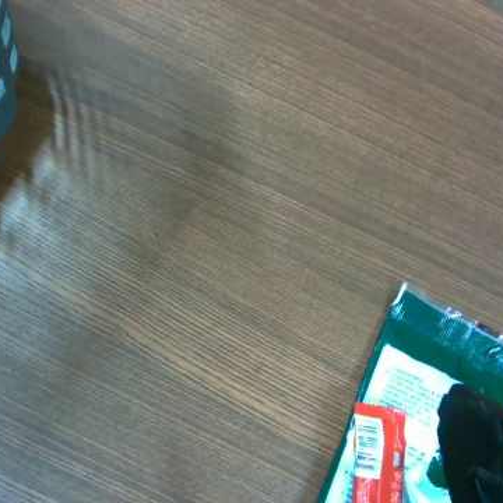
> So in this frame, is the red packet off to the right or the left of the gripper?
right
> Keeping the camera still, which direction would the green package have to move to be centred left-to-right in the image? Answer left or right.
left
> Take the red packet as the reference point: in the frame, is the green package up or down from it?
up
